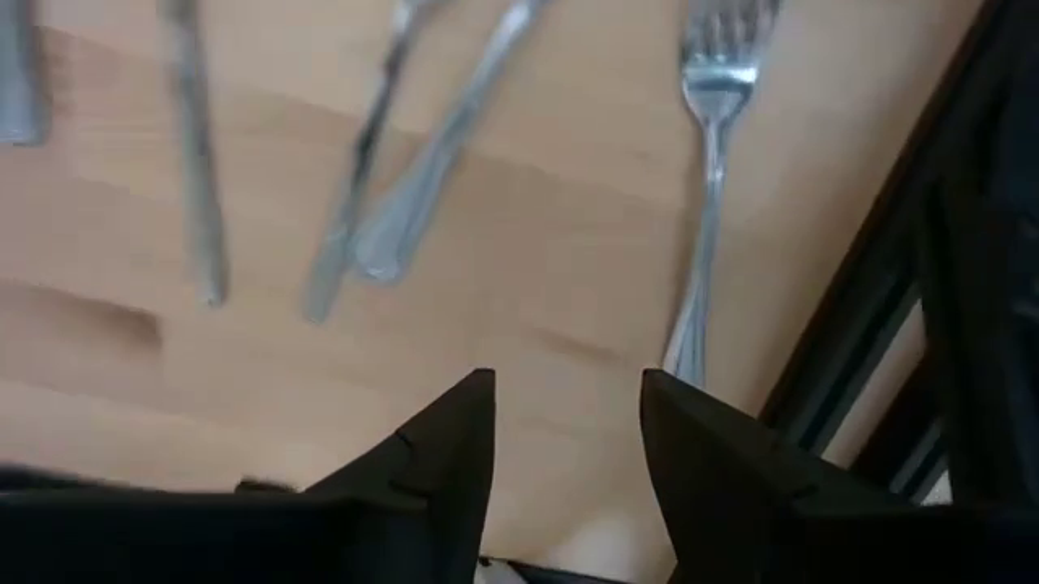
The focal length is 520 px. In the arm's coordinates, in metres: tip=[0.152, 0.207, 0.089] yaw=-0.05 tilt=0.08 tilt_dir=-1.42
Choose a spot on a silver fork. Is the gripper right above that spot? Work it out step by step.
Silver fork: at (726, 34)
Where the gripper would land: (545, 236)
Offset right in the picture: about 0.059 m
Offset up in the picture: about 0.068 m
Picture right, in the arm's axes = (cos(yaw), sin(yaw)) = (cos(-0.05), sin(-0.05)) = (0.999, -0.050)
Picture up, in the arm's axes = (-sin(yaw), cos(yaw)) = (0.050, 0.999)
Move = offset right * picture right + offset up * picture up = 0.059 * (0.999, -0.050) + 0.068 * (0.050, 0.999) = (0.062, 0.065) m
New position = tip + move = (0.152, 0.207) + (0.062, 0.065) = (0.214, 0.272) m
Length of the move = sqrt(0.062^2 + 0.065^2) = 0.090 m
Lined up (within 0.02 m)? 0.090 >= 0.02, so no
